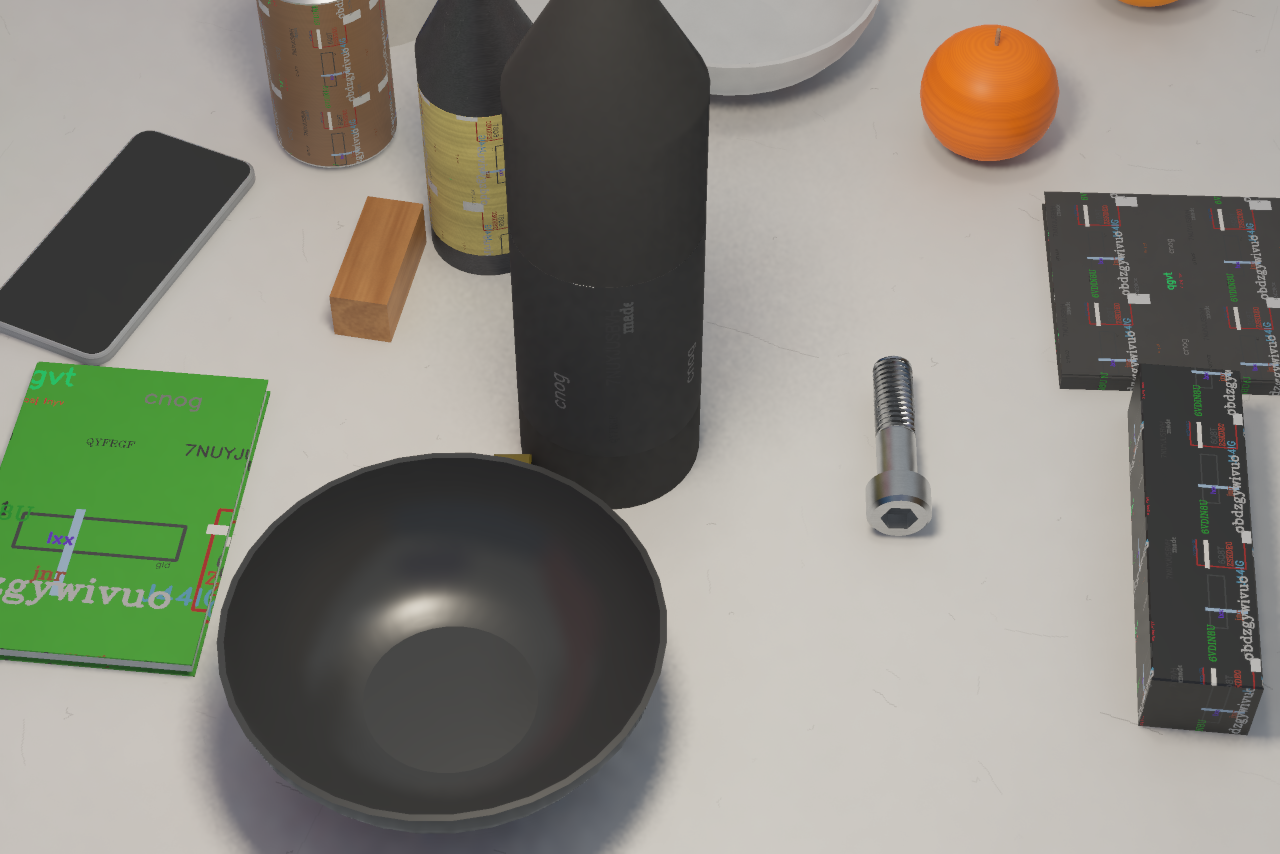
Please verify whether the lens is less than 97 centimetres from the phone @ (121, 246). no
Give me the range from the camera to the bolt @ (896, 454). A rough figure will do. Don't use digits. one hundred fourteen centimetres
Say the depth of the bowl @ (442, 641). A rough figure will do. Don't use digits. one hundred ten centimetres
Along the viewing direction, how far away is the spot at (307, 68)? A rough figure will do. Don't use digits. one hundred twenty-five centimetres
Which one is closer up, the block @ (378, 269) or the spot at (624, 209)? the spot at (624, 209)
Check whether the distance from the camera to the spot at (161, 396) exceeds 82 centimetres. yes
